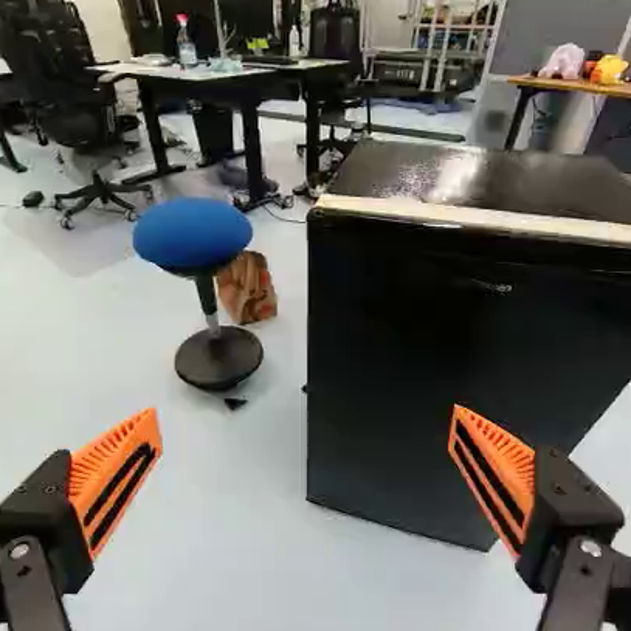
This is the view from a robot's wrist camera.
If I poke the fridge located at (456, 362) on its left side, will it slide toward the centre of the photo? No.
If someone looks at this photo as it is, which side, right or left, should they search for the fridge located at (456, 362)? Right.
